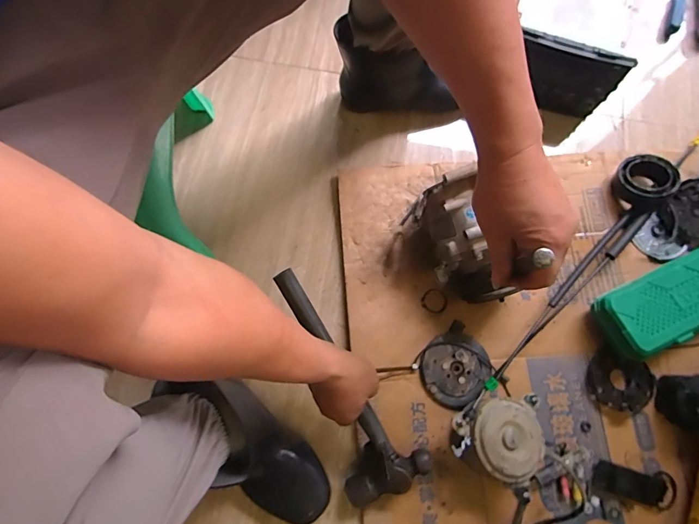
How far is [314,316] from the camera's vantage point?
514mm

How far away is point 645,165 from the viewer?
695 mm

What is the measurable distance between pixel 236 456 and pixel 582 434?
49.3cm

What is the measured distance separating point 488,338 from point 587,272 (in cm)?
20.4

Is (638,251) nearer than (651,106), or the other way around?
(638,251)

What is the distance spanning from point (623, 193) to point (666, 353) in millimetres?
263

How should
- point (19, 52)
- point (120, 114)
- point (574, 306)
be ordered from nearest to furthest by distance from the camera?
point (19, 52) < point (120, 114) < point (574, 306)

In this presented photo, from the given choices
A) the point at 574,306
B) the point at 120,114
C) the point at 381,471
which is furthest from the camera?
the point at 574,306

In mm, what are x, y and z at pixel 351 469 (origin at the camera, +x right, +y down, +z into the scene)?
(3, 297, 589)

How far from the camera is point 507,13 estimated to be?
0.286 meters

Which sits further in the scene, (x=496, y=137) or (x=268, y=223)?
(x=268, y=223)

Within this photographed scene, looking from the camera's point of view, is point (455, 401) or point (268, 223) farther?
point (268, 223)

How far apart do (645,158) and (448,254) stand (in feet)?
1.316

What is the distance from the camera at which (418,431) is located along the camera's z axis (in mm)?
596

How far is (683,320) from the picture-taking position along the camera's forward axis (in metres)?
0.593

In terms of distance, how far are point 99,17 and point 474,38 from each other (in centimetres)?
25.7

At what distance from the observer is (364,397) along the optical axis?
489mm

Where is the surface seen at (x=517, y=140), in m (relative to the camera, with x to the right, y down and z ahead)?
(0.129, -0.094, 0.317)

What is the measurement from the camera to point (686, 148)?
0.732 metres

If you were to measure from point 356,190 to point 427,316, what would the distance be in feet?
0.768

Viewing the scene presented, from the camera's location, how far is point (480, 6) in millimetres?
278

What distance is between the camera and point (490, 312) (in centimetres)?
64.4

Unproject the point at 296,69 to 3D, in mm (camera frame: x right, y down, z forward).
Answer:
(-95, -349, 747)
